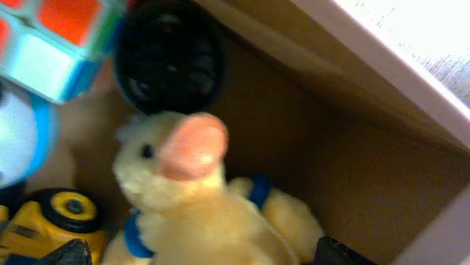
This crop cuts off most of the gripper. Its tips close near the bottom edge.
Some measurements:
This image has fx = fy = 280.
how far forward along the tool axis is the yellow plush duck relative to the finger tips
Answer in a sentence.

The forward offset of the yellow plush duck from the gripper's fingertips along the gripper's axis is 19 mm.

